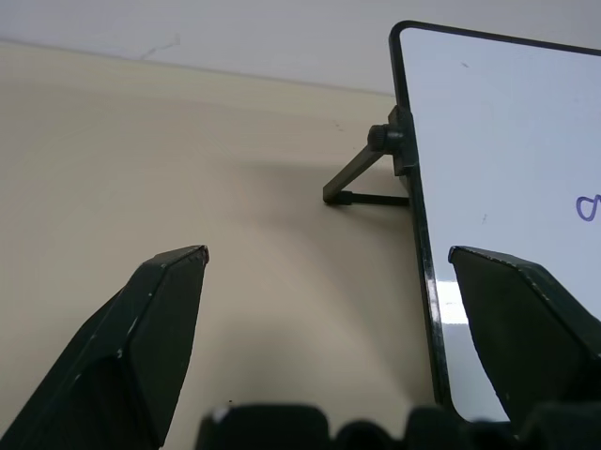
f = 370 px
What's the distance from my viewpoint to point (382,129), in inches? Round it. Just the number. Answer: 7
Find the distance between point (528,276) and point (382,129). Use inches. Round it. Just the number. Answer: 5
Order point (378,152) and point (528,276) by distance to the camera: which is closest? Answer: point (528,276)
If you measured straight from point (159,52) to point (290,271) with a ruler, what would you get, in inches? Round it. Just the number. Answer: 10
